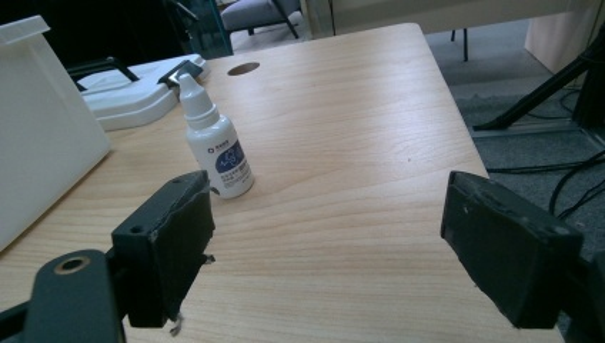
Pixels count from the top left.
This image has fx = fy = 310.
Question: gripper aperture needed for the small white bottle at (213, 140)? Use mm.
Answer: Roughly 28 mm.

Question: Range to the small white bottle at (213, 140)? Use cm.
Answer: 18.7 cm from the camera.

